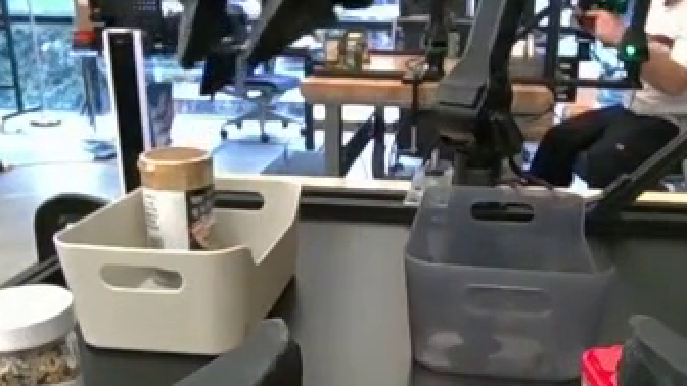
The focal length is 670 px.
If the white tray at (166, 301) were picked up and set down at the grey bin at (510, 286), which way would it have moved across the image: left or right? right
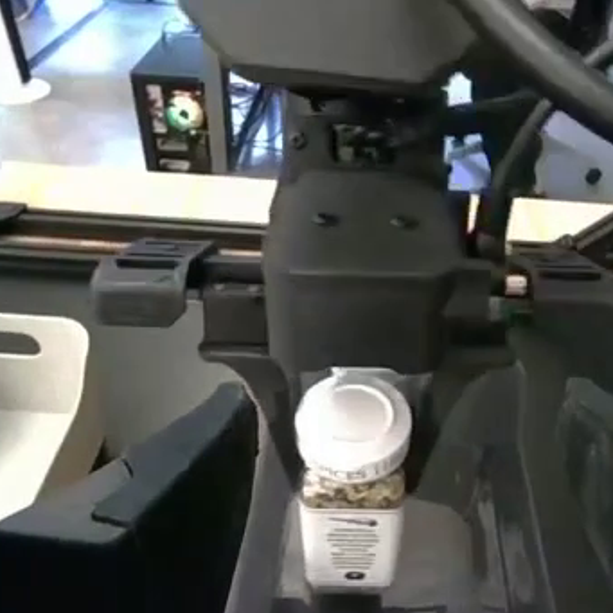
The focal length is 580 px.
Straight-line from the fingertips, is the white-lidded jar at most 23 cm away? Yes.
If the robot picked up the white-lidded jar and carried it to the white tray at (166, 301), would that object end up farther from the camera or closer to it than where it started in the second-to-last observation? farther
